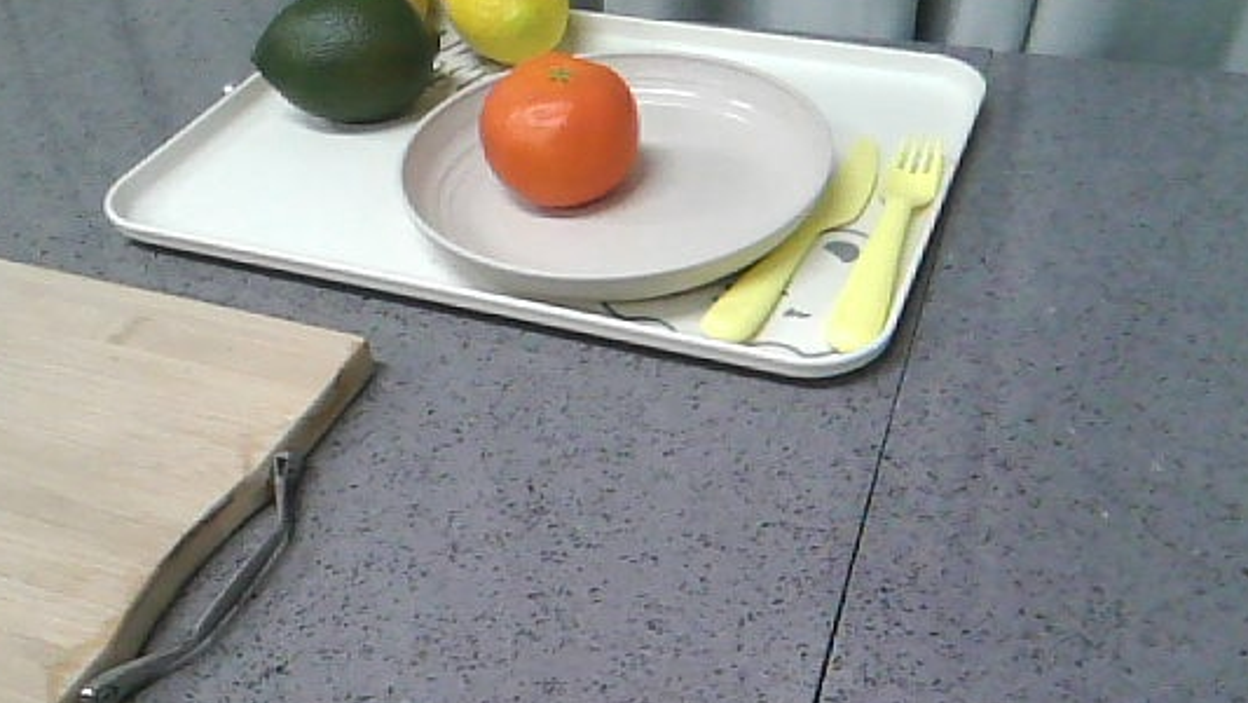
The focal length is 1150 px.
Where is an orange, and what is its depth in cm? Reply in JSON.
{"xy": [558, 127], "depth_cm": 50.1}
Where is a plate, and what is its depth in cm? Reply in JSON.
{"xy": [734, 146], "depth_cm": 57.7}
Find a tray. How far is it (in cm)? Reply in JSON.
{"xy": [261, 186], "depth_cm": 57.1}
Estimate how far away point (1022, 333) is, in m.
0.469
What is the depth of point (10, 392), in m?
0.449
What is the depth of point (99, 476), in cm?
41.3
